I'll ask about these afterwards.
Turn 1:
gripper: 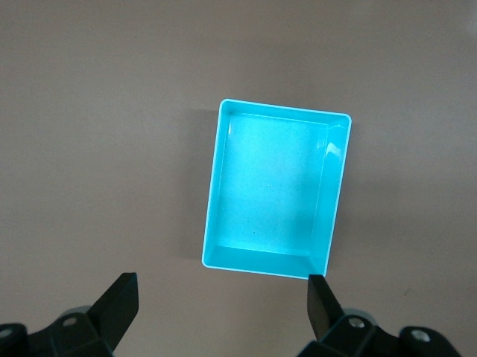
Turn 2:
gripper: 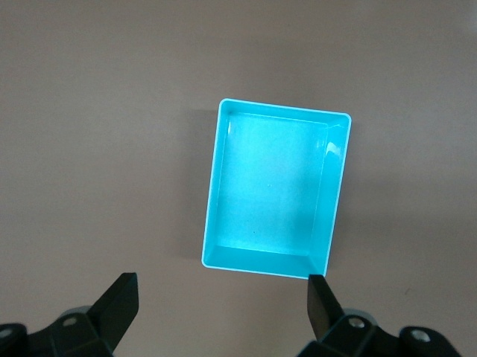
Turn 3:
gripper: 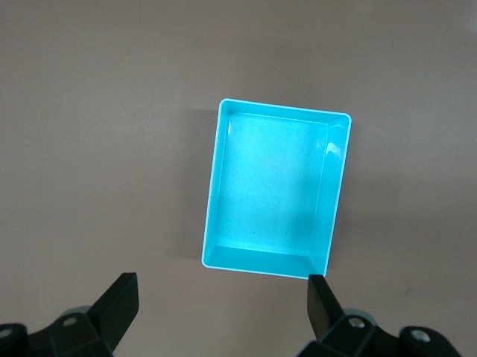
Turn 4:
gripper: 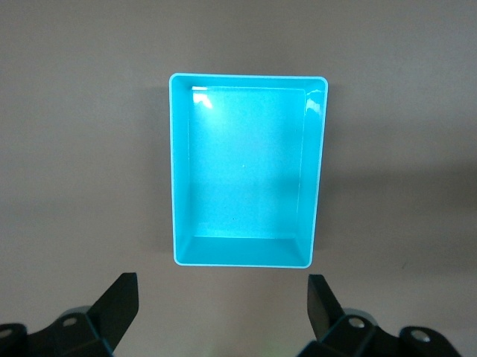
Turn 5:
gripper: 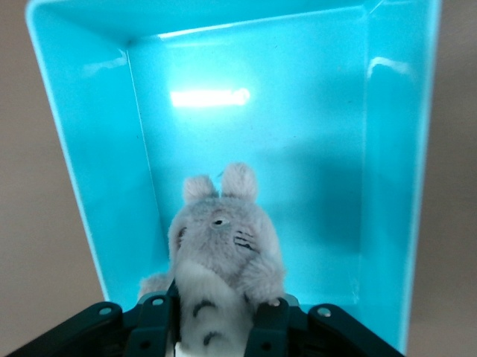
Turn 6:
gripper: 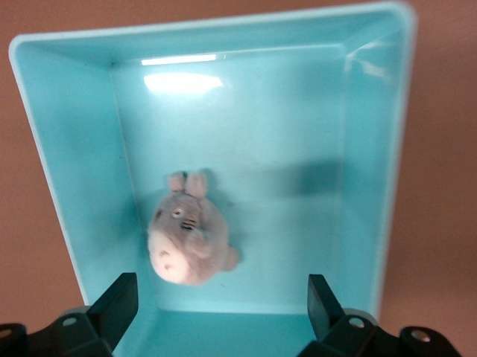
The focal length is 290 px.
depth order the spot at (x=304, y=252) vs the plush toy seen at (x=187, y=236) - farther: The spot at (x=304, y=252)
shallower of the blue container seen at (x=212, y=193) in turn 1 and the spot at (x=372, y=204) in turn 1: The blue container seen at (x=212, y=193) in turn 1
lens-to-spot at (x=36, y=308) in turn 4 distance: 25 in
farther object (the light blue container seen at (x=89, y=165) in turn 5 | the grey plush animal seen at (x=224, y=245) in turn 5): The light blue container
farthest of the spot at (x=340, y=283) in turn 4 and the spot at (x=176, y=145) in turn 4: The spot at (x=340, y=283) in turn 4
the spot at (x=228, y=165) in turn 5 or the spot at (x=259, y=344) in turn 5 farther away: The spot at (x=228, y=165) in turn 5
